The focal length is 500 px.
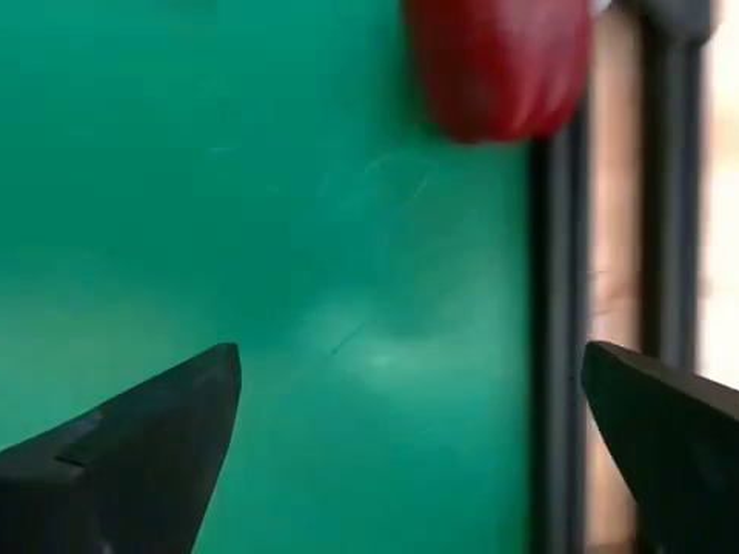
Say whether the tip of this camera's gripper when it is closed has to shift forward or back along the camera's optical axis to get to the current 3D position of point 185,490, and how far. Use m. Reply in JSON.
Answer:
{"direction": "back", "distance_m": 0.028}

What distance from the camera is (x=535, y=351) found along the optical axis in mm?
233

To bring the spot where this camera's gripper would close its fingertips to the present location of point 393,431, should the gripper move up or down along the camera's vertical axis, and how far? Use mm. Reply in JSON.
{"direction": "down", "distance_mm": 51}

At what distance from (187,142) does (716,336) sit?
0.849 ft

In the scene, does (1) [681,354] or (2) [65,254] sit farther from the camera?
(1) [681,354]

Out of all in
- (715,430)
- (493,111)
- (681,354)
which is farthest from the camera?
(681,354)

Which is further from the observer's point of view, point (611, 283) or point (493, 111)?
point (611, 283)

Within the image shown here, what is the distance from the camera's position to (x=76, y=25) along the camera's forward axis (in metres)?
0.198

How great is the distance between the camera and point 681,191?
0.229 m

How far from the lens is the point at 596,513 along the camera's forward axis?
0.757ft

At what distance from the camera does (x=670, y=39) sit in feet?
0.730

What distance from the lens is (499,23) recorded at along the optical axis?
0.535ft

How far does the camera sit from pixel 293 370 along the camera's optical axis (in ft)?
0.708

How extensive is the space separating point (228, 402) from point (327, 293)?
0.121 metres

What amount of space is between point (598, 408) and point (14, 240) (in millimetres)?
213

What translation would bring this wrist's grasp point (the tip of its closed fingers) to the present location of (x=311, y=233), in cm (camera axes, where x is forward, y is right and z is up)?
(10.6, -3.6, 3.8)

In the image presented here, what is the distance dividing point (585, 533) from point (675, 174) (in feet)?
0.559

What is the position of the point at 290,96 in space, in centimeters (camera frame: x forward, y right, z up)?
(21.2, -3.4, 7.7)

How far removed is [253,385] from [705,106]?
0.798 feet

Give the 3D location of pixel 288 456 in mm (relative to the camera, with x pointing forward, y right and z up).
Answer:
(216, -35, -78)

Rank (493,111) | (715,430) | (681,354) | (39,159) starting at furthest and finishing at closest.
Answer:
(681,354) → (39,159) → (493,111) → (715,430)

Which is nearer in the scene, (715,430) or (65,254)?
(715,430)

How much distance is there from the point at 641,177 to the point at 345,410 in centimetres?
17.3

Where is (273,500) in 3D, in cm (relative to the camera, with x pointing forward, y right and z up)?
(21.6, -4.2, -9.7)

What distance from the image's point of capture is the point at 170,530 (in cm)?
7.6

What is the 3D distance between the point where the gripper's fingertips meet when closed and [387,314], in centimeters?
11.3

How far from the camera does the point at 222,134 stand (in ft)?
0.682
